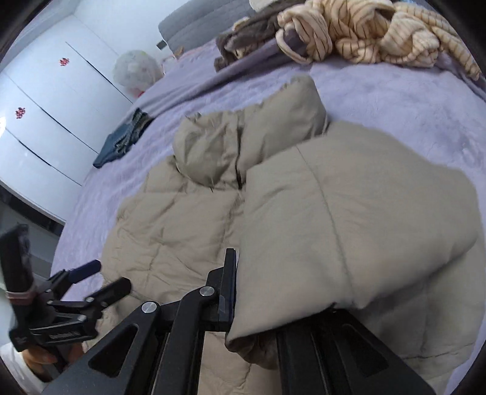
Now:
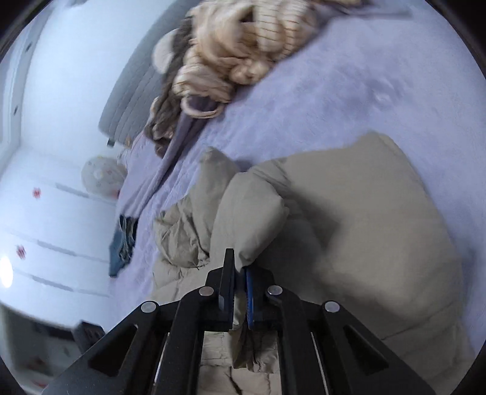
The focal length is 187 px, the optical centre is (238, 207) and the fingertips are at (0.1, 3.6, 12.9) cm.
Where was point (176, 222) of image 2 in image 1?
[215, 127]
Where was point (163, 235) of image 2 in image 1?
[190, 134]
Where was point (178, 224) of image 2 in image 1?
[218, 129]
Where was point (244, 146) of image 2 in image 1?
[329, 102]
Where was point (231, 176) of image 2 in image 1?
[322, 113]
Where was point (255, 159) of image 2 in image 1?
[339, 118]
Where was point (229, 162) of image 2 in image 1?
[320, 100]
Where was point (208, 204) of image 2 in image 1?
[282, 123]
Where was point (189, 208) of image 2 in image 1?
[241, 121]
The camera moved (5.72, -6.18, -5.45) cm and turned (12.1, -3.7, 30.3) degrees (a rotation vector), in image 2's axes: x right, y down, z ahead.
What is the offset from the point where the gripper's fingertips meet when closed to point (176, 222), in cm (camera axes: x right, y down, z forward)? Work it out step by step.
In image 1: (215, 127)
Lens distortion: too large to triangulate
Depth ≈ 33.5 cm
Right of the camera ≈ -11.6 cm
Down from the camera ≈ 2.7 cm
Offset = (right, down, depth) - fingertips = (-11.6, 2.7, 33.5) - (0.1, 3.6, 12.9) = (-11.7, -0.9, 20.6) cm
Would closing now pinch that exact spot? no
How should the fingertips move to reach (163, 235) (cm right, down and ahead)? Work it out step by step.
In image 1: (190, 134)
Lens distortion: too large to triangulate
Depth ≈ 32.9 cm
Right of the camera ≈ -14.1 cm
Down from the camera ≈ 5.3 cm
Offset = (right, down, depth) - fingertips = (-14.1, 5.3, 32.9) - (0.1, 3.6, 12.9) = (-14.2, 1.7, 20.0) cm
Would closing now pinch that exact spot? no
